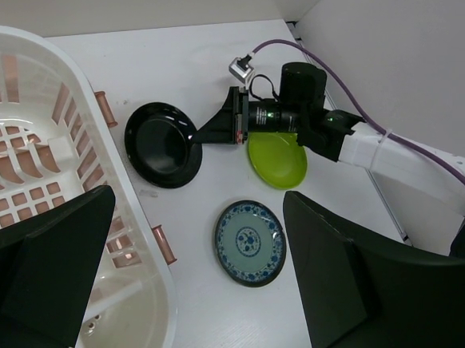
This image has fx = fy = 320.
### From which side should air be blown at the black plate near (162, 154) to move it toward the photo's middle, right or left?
left

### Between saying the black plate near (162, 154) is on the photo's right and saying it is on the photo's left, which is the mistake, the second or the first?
the first

